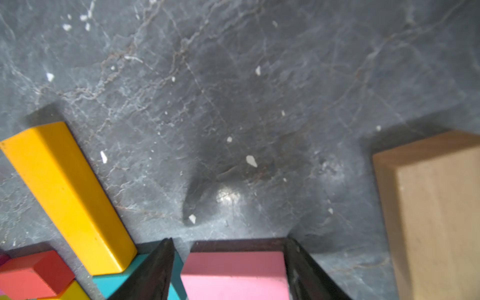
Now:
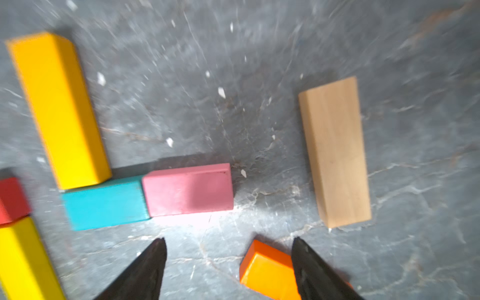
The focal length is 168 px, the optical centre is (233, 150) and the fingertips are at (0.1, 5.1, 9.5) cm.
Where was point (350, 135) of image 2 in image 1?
[478, 229]
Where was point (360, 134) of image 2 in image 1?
out of view
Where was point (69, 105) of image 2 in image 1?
[75, 201]
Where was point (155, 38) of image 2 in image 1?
[153, 103]
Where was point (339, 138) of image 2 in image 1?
[454, 233]
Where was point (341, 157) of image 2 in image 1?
[454, 257]
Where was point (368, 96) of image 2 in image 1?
out of view
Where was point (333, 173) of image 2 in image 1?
[436, 276]
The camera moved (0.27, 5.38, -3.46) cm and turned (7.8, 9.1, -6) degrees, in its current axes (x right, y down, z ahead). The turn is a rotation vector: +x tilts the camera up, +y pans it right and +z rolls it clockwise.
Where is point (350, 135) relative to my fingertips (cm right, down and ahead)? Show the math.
In image 1: (478, 229)
Lens distortion: small
Without the rotation = (478, 229) rotated by (-7.8, -9.1, 6) degrees = (415, 263)
Shift in y = 263 - 135 = 128 px
Pixels from centre = 263 - 150 = 113 px
Depth = (focal length · move down - pixels from centre · move ahead) / shift = (168 · 5.38 - 113 · (-3.46)) / 128 = (903.84 - (-390.98)) / 128 = 1294.82 / 128 = 10.1 cm
Right of the camera = (x - centre x) · depth / focal length = (350 - 233) · 10.1 / 168 = 7.0 cm
Down from the camera = (y - centre y) · depth / focal length = (135 - 150) · 10.1 / 168 = -0.9 cm
From the fingertips = (right, down, depth) - fingertips = (7.0, -0.9, 10.1) - (0.1, 5.1, 9.5) = (6.9, -6.0, 0.6) cm
Between the fingers? no
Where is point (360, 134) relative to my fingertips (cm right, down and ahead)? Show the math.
In image 1: out of view, so can't triangulate
Depth ≈ 10.5 cm
Right of the camera = (x - centre x) · depth / focal length = (360 - 233) · 10.5 / 168 = 7.9 cm
Down from the camera = (y - centre y) · depth / focal length = (134 - 150) · 10.5 / 168 = -1.0 cm
From the fingertips = (right, down, depth) - fingertips = (7.9, -1.0, 10.5) - (0.1, 5.1, 9.5) = (7.8, -6.1, 1.0) cm
Between the fingers? no
